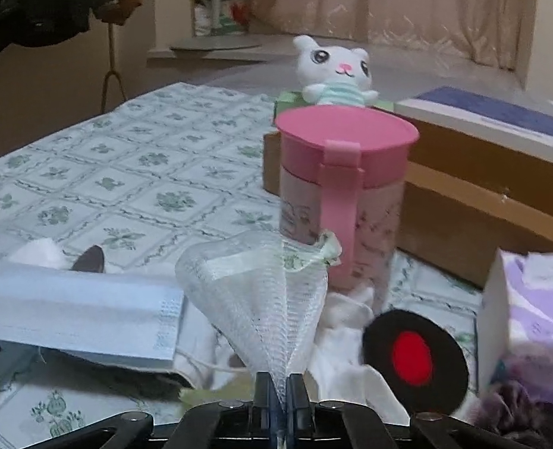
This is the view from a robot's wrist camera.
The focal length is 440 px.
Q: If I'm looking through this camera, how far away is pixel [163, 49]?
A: 69.8 inches.
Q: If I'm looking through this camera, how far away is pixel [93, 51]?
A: 60.5 inches.
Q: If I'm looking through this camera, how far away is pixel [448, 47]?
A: 76.9 inches.
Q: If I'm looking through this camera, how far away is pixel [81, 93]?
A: 61.8 inches.
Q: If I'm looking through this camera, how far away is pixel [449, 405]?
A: 8.1 inches.
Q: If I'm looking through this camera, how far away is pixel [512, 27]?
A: 66.0 inches.
